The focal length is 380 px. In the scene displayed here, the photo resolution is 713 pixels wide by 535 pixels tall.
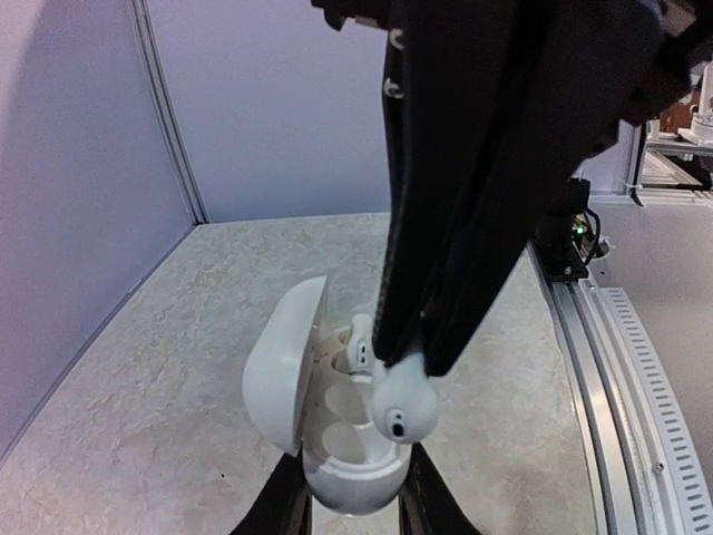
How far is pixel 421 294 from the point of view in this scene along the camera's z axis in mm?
62

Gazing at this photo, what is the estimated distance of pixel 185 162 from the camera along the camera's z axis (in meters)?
0.837

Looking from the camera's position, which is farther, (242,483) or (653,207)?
(653,207)

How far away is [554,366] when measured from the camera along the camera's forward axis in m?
0.378

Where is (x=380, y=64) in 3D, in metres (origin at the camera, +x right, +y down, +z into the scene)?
(0.050, -0.374, 0.647)

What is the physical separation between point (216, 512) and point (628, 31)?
0.411 meters

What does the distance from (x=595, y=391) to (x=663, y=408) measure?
0.278 ft

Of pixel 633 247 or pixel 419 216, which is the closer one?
pixel 419 216

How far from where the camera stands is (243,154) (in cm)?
81.2

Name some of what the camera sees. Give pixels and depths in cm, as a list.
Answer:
- marbled table [145, 368]: 47.0 cm
- charging case [333, 463]: 7.1 cm
- white earbud [403, 407]: 6.3 cm

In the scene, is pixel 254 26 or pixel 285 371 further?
pixel 254 26

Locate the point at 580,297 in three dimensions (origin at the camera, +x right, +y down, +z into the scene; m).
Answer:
(0.313, 0.047, 0.457)

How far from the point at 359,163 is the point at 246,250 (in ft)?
0.959

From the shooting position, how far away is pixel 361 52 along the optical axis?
0.644 m

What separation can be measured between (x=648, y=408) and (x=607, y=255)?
296 mm

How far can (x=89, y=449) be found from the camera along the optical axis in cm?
35.4

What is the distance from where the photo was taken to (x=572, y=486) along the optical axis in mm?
260

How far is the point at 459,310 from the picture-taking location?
63mm
